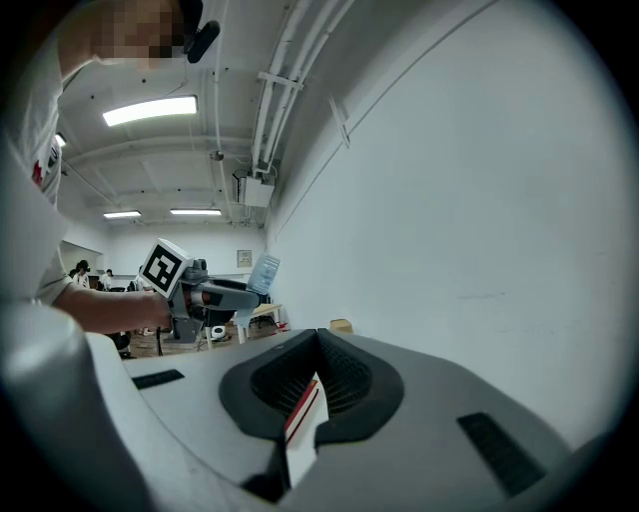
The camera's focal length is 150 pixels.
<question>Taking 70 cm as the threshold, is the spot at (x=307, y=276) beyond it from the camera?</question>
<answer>yes</answer>
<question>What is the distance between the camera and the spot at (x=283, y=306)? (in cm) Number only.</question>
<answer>286.9</answer>
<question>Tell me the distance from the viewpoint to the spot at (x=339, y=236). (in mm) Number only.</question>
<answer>1132</answer>
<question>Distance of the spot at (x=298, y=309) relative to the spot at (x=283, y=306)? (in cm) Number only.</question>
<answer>99.7</answer>
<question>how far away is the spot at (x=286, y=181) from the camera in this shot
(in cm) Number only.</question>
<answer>280.2</answer>
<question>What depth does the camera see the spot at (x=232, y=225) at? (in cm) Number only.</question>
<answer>485.9</answer>
